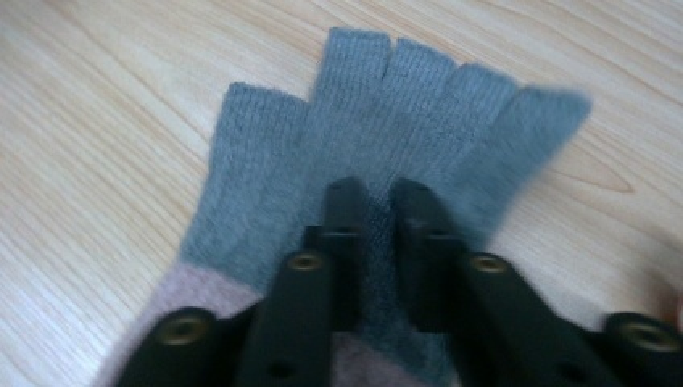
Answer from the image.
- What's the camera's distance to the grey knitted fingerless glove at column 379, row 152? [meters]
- The depth is 0.107 meters.
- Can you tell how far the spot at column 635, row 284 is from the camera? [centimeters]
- Close to 11.3 centimeters.
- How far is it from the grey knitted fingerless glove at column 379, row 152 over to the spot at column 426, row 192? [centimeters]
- Somewhere around 2.1 centimeters.
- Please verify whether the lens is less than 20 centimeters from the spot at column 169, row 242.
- Yes.
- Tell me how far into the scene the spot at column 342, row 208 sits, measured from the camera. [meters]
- The spot at column 342, row 208 sits about 0.085 meters away.
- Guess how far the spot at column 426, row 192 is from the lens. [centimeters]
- The depth is 9.4 centimeters.
